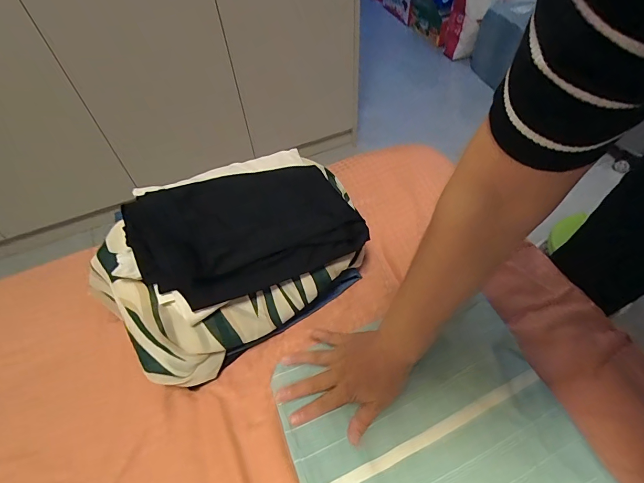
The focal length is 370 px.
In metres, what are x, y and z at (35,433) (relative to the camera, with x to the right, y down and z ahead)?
(-0.342, 0.230, 0.459)

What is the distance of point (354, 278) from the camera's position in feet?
1.78

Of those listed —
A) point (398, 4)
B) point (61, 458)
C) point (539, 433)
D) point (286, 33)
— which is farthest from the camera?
point (398, 4)

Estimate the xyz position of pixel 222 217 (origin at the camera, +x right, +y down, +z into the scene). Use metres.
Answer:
(-0.118, -0.029, 0.446)

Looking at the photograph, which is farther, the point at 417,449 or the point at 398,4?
the point at 398,4

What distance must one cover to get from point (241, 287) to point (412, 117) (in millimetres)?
1663

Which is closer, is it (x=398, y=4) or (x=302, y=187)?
(x=302, y=187)

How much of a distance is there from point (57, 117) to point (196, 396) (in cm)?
106.9

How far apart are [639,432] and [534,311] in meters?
0.17

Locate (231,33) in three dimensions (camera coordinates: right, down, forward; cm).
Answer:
(-18.1, -42.1, 75.3)

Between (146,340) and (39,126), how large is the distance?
1.06m

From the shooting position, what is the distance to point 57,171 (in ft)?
4.31

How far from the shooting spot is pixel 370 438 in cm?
42.2

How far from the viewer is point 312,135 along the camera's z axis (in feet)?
4.73

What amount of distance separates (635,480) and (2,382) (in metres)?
0.76

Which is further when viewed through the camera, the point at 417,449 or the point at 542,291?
the point at 542,291

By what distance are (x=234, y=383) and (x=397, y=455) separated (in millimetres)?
215

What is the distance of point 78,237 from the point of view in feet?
4.53

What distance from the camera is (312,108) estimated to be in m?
1.28

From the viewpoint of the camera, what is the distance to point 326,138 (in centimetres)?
151.2

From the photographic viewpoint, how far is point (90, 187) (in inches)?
55.95

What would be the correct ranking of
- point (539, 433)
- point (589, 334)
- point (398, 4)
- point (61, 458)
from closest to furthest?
point (539, 433) < point (61, 458) < point (589, 334) < point (398, 4)

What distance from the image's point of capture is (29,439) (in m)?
0.46
